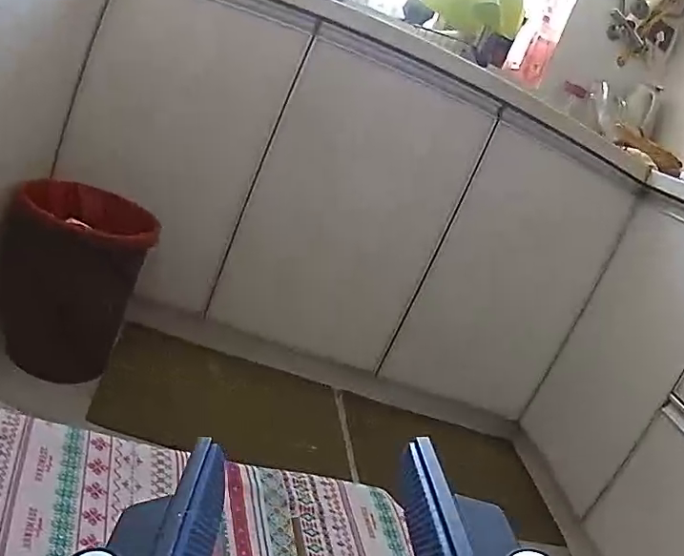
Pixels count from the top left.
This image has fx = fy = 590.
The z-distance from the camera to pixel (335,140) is 1117 mm.
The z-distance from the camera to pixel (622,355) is 1127 mm.
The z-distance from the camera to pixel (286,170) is 1128 mm.
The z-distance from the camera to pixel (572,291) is 1291 mm.
